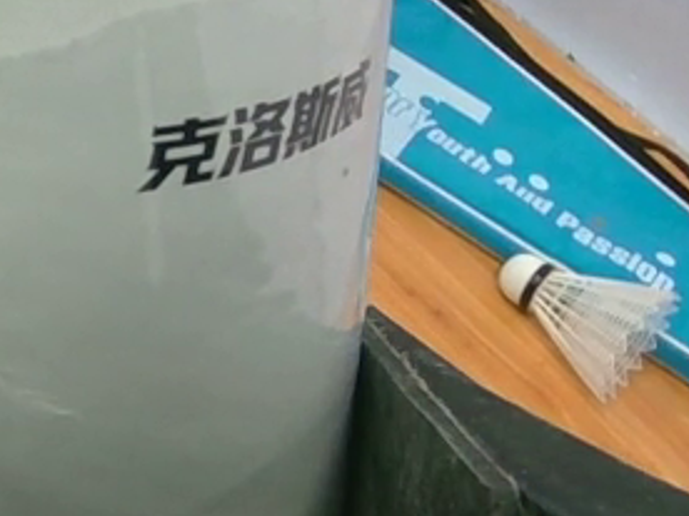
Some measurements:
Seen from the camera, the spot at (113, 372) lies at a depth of 91 mm.
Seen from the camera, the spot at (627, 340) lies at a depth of 570 mm.
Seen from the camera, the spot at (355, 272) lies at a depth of 110 mm.
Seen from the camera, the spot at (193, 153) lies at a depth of 84 mm.
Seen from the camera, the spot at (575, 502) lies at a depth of 86 mm.
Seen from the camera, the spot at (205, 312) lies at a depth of 93 mm.
